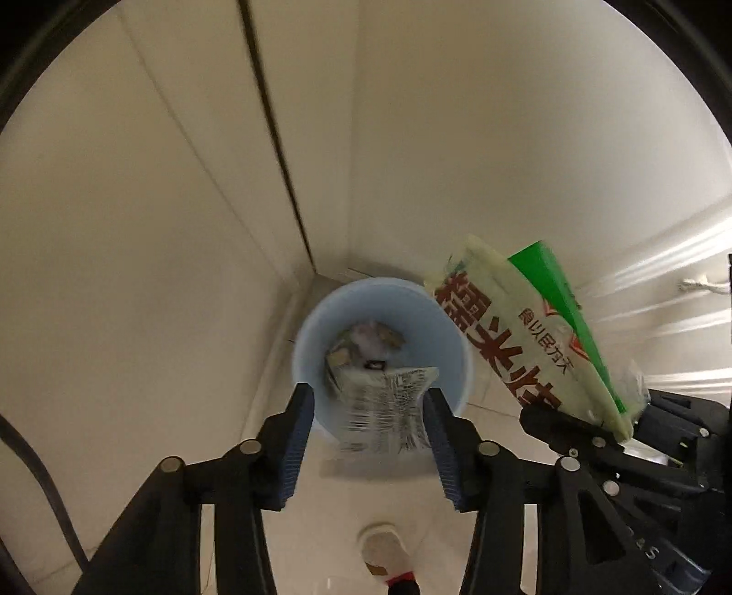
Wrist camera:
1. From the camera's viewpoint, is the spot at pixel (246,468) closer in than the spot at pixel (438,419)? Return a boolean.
true
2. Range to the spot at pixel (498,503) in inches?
2 in
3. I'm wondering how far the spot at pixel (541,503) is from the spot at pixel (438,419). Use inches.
2 in
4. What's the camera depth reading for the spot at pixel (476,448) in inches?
3 in
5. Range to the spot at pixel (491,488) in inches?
2 in
